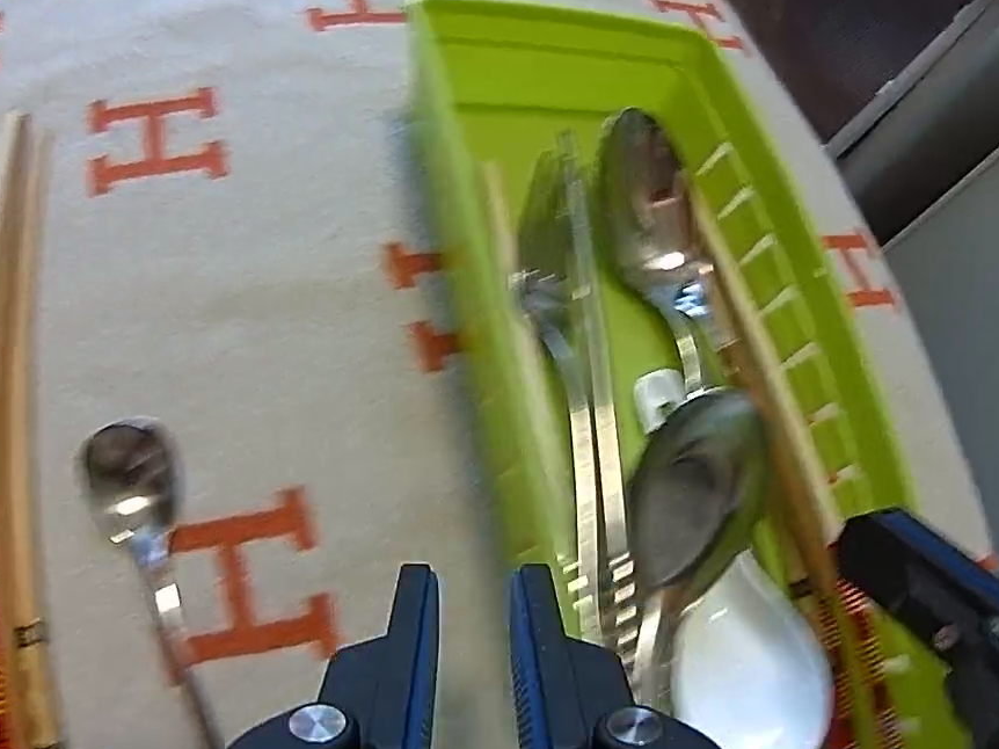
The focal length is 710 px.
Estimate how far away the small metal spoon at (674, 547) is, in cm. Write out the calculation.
True span ~ 6.8 cm
Edges: (638, 635), (740, 391)
Apparent span = sqrt((740 - 638)**2 + (635 - 391)**2) = 264 px
Depth = focal length * true span / apparent span = 710 * 6.8 / 264 = 18.3 cm
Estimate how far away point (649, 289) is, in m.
0.220
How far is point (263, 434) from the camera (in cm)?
18.7
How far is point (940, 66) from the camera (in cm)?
45.9
